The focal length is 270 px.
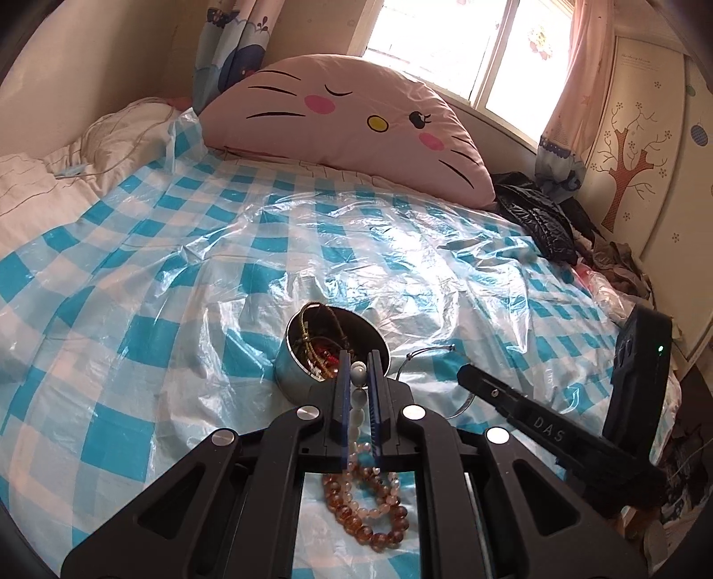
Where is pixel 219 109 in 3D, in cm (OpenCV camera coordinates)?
(-40.3, -54.3, 62.1)

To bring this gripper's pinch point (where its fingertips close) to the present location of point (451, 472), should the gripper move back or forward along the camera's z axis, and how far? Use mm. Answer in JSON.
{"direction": "back", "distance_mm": 78}

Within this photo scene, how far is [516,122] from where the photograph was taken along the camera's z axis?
3.667 ft

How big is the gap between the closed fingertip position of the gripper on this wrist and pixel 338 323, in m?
0.146

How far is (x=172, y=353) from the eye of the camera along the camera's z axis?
210 millimetres

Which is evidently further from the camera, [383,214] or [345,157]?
[345,157]

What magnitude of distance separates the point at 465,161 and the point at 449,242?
434 millimetres

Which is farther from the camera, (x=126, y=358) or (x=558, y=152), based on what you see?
(x=558, y=152)

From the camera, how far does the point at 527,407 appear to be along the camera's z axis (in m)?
0.114

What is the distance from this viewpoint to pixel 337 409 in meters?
0.081

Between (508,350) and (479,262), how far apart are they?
33.1cm

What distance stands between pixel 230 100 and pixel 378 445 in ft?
2.984

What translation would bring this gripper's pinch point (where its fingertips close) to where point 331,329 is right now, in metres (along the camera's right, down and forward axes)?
(-0.023, 0.006, 0.147)

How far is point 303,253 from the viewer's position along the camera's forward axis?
41.2 centimetres

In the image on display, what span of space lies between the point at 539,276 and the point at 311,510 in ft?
2.632

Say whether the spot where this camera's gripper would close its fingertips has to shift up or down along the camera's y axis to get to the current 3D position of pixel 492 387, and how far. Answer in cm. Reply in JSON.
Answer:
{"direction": "down", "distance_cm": 3.1}

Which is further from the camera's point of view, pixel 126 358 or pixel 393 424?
pixel 126 358

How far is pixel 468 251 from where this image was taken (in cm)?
64.6

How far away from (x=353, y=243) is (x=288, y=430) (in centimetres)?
44.4

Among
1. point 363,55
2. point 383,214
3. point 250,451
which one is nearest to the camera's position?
point 250,451

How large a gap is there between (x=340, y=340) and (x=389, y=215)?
46.9 centimetres

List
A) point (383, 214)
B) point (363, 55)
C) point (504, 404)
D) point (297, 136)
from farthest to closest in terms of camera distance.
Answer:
1. point (363, 55)
2. point (297, 136)
3. point (383, 214)
4. point (504, 404)

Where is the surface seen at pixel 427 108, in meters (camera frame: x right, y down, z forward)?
(0.260, -0.649, 0.799)

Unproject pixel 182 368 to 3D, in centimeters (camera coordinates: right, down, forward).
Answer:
(-15.0, 6.9, 20.0)

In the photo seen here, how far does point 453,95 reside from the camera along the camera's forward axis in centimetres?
105.3

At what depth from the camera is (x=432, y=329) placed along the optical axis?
0.339 meters

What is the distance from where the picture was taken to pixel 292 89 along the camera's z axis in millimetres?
666
